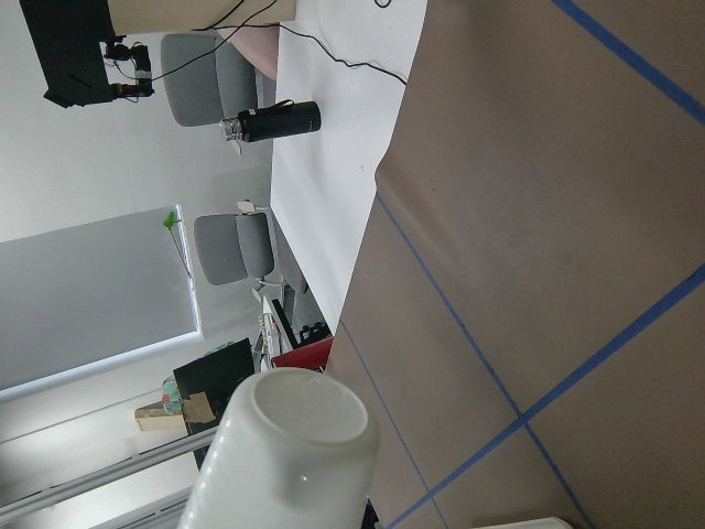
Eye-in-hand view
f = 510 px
**Question:** distance from camera to the spot at pixel [389, 354]? A rough figure will do.
**Answer:** Around 94 centimeters

**Question:** Depth of the spot at pixel [347, 301] from the viewer? A rough figure will do.
**Answer:** Around 107 centimeters

**Question:** how about the spot at pixel [333, 135], is it farther than 200 centimeters from the camera
**Answer:** No

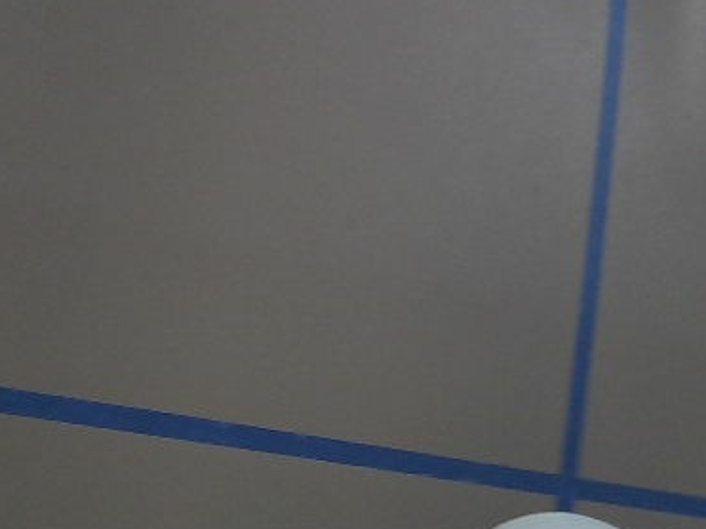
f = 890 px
**Question:** distance from camera to the spot at pixel [358, 354]? A rough figure will do.
**Answer:** Around 40 centimeters

**Question:** Depth of the spot at pixel [299, 406] from the viewer? A rough figure will do.
**Answer:** Around 38 centimeters

**Question:** how about the spot at pixel [649, 103], is it farther than 20 centimeters from the camera
**Answer:** Yes

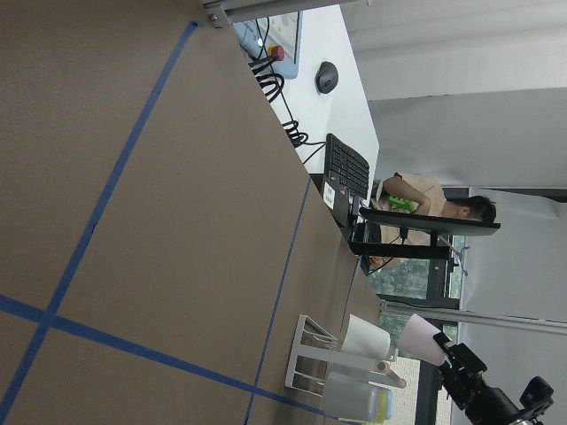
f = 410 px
**Question:** distance from camera to the spot at pixel [345, 372]? A rough figure will do.
**Answer:** Around 76 centimeters

**Question:** Depth of the spot at pixel [553, 112] from the viewer? A rough figure will do.
**Answer:** Around 211 centimeters

**Question:** how about the spot at pixel [347, 161], is it farther than 200 centimeters from the camera
**Answer:** No

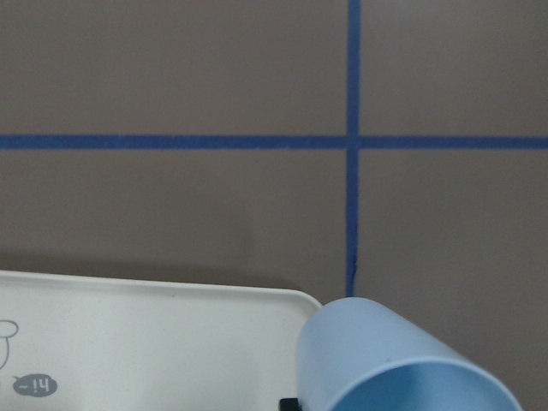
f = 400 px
**Question:** distance from camera to the spot at pixel [273, 227]? A rough figure will do.
**Answer:** Around 30 centimeters

**Question:** Depth of the spot at pixel [68, 230] from the viewer? A rough figure will do.
**Answer:** Around 27 centimeters

**Question:** how about the spot at pixel [58, 242], is it farther than 14 centimeters from the camera
**Answer:** Yes

